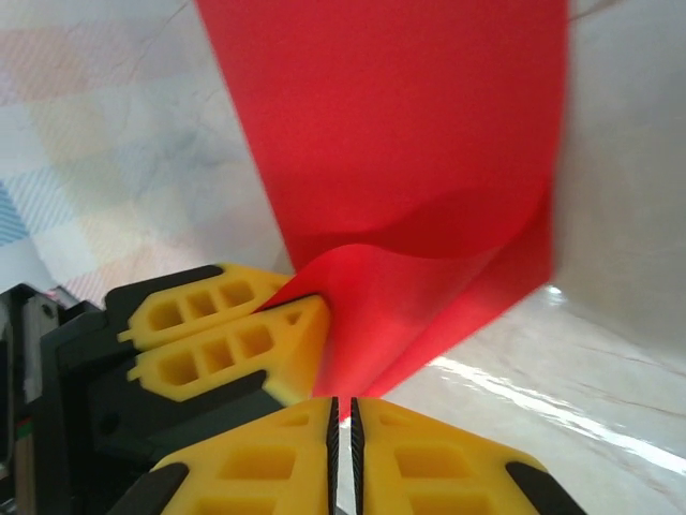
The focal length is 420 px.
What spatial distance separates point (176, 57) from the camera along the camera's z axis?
0.506 feet

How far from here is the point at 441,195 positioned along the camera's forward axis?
10.3 cm

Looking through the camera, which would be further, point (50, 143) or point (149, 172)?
point (50, 143)

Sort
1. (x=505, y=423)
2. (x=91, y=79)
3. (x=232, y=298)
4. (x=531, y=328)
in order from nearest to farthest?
(x=531, y=328), (x=505, y=423), (x=232, y=298), (x=91, y=79)

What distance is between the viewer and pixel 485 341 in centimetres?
11.6

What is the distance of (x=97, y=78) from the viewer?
209 millimetres

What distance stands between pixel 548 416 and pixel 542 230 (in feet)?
0.179

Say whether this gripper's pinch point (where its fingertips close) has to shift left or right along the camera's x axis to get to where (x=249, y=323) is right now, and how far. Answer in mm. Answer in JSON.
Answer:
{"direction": "left", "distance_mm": 30}

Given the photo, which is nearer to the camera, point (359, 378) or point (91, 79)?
point (359, 378)

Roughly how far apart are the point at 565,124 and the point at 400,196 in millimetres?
43

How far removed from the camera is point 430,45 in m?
0.088

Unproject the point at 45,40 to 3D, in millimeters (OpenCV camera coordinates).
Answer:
(-162, -121, 231)

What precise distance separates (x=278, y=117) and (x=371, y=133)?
35 mm

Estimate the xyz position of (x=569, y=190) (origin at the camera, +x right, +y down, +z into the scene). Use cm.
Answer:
(4.6, -1.4, 8.4)

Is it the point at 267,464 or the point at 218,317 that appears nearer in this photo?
the point at 267,464

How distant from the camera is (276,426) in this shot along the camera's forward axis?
0.075m

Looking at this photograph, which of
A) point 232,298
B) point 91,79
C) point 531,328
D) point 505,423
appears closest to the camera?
point 531,328

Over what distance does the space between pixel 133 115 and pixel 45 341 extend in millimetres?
118

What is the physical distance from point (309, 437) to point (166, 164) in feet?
0.546

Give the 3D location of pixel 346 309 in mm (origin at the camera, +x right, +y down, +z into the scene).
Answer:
(3, 16, 137)

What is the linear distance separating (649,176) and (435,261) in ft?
0.148

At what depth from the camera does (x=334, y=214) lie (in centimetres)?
13.1

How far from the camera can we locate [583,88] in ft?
0.245

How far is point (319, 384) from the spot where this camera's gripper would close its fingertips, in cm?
6.3

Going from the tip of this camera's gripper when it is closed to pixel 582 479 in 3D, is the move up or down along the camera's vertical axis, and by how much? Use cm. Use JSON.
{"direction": "down", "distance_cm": 2.5}

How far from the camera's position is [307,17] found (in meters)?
0.105

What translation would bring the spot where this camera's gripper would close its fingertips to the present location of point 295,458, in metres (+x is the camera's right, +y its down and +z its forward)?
(-0.008, -0.004, -0.028)
